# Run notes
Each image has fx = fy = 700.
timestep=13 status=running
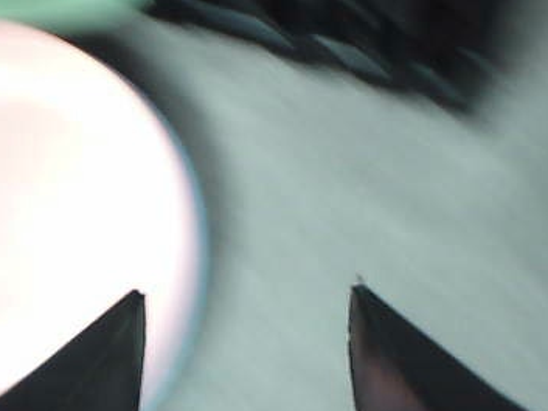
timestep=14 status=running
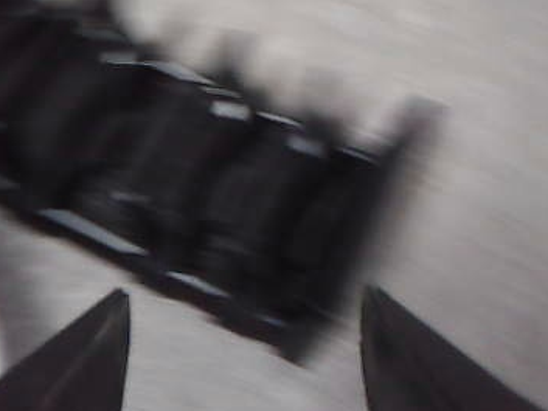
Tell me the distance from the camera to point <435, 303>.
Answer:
0.366 meters
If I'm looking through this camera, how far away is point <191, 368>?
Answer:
0.337 meters
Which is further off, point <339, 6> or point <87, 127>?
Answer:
point <339, 6>
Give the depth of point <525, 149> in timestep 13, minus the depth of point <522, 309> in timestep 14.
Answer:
-0.060 meters
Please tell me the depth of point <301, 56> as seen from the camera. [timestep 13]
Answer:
0.324 meters
